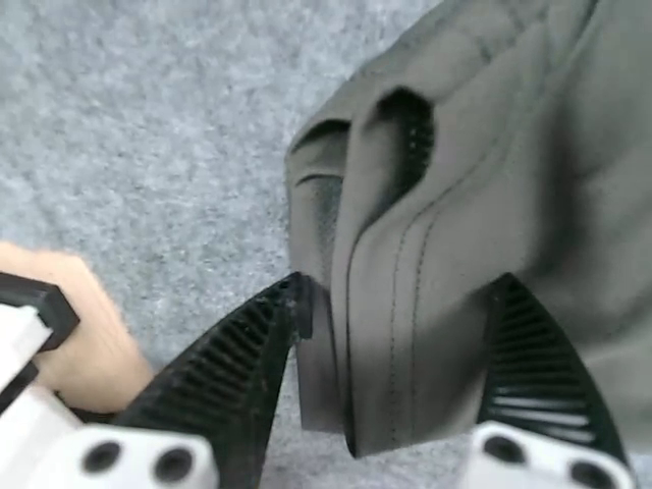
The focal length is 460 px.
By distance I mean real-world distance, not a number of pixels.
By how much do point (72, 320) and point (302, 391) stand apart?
0.068 metres

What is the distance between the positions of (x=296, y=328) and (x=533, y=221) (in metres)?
0.064

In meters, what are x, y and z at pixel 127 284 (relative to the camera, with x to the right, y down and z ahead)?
(-0.051, 0.012, 0.122)

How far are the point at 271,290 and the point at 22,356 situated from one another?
0.066 meters

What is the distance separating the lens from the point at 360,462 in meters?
0.153

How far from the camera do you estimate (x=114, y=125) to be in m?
0.101

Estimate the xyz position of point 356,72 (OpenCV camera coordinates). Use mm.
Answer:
(7, -33, 93)

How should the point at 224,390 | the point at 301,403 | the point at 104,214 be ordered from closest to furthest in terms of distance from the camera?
the point at 224,390 < the point at 104,214 < the point at 301,403

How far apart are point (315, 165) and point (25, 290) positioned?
0.280 ft

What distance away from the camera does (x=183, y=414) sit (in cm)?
8.4

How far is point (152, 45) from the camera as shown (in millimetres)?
92

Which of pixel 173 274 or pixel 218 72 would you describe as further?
pixel 173 274

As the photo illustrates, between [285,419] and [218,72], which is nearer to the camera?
[218,72]

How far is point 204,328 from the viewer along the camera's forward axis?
128mm

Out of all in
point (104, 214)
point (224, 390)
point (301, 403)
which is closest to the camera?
point (224, 390)

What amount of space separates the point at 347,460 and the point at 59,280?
0.105 metres

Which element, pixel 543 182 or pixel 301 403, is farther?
pixel 301 403

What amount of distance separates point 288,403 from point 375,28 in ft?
0.350

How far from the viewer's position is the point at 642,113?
0.093 m

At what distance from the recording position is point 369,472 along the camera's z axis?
156mm

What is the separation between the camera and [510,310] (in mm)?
103

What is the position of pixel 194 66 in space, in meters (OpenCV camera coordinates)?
(-0.026, -0.035, 0.094)

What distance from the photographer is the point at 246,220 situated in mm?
111
